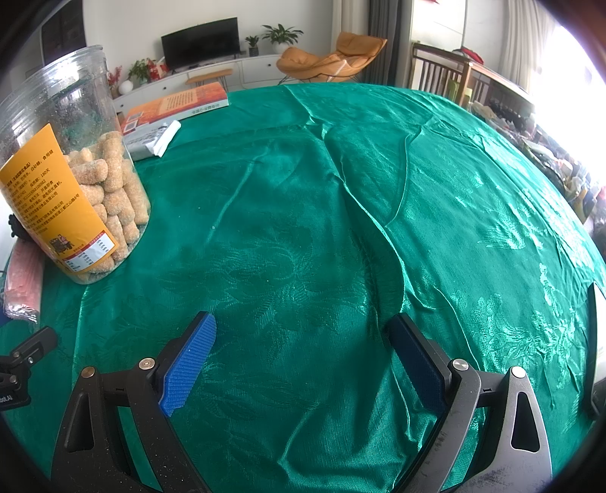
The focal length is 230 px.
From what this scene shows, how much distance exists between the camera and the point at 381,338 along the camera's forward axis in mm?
108

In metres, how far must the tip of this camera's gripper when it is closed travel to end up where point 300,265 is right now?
0.029

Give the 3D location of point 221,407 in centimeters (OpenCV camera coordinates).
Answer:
(-3.7, 7.4, 8.9)

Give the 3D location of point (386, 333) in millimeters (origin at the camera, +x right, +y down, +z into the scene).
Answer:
(45, 42, 109)

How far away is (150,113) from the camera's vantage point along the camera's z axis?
12.21 inches

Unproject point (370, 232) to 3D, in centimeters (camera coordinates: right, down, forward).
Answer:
(4.7, -1.2, 14.8)

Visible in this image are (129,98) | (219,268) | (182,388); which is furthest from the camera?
(129,98)

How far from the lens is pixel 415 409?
3.30 inches

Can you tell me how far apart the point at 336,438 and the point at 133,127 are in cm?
46.4

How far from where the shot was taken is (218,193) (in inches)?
7.09

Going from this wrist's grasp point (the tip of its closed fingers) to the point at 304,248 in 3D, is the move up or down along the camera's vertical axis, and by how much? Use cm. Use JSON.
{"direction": "up", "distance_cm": 3.8}

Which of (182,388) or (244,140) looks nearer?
(182,388)

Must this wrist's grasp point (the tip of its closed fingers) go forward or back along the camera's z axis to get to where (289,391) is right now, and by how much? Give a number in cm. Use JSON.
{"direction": "back", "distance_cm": 3.5}

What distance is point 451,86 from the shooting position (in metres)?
1.261

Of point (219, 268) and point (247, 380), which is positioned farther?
point (219, 268)

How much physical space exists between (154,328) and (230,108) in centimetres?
34.3

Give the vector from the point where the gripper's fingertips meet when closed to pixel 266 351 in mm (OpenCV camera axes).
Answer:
(-17, 13, -22)

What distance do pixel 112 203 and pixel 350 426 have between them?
0.190 meters

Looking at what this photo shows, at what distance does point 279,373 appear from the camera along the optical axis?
100mm

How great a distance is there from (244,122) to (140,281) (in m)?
0.240

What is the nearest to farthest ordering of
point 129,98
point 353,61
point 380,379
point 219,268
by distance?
1. point 380,379
2. point 219,268
3. point 353,61
4. point 129,98

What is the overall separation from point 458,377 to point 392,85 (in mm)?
2672

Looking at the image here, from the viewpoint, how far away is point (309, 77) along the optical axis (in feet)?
4.563

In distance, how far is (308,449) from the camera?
77mm

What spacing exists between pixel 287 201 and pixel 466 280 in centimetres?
13.9

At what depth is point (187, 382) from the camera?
2.89 inches
